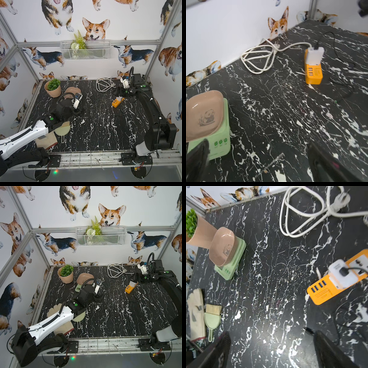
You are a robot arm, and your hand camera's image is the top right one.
From the lens, the electronic scale at (219, 146) is about 27 centimetres away.
The z-distance from the camera to the point at (264, 72) is 45 centimetres.
A string stretched from the electronic scale at (219, 146) to the point at (207, 89) would measure 25 centimetres.
Comparing the point at (340, 119) with the point at (337, 79), the object at greater depth is the point at (337, 79).
From the look of it, the point at (274, 112) is 35 centimetres from the camera.
Along the camera's viewing axis, the point at (299, 117) is 34 centimetres out.
The range from the camera to the point at (207, 89) is 41 centimetres.
Seen from the camera, the point at (190, 103) lies at a depth of 30 centimetres.
